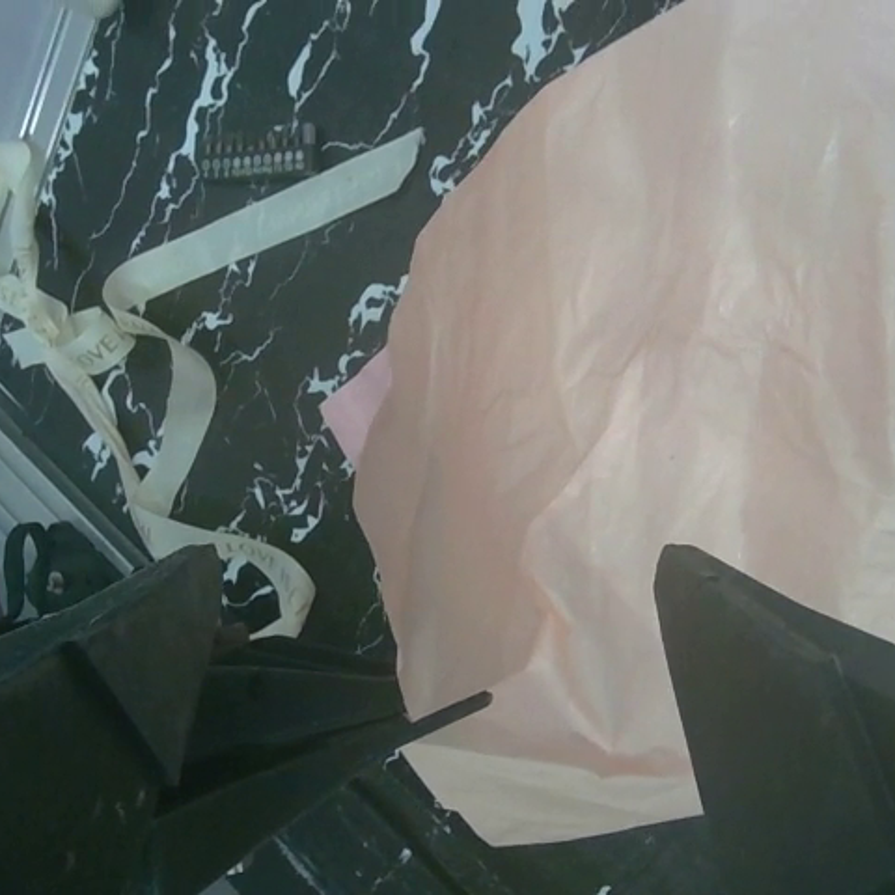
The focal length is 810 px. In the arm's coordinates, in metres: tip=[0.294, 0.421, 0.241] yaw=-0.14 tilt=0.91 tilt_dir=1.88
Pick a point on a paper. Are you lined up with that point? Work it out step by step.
Paper: pixel (815, 321)
Spot straight below the gripper: (641, 481)
Gap right in the picture ~ 0.051 m
Gap up in the picture ~ 0.053 m
Picture right, in the arm's axes = (cos(yaw), sin(yaw)) = (cos(-0.14), sin(-0.14)) = (0.990, -0.140)
Picture up, in the arm's axes = (-sin(yaw), cos(yaw)) = (0.140, 0.990)
Move = gap right * picture right + gap up * picture up = 0.051 * (0.990, -0.140) + 0.053 * (0.140, 0.990) = (0.058, 0.045) m
Goal = tip + move = (0.294, 0.421) + (0.058, 0.045) = (0.352, 0.466) m
Length of the move = sqrt(0.058**2 + 0.045**2) = 0.073 m
Lined up (within 0.02 m)? 0.073 >= 0.02, so no
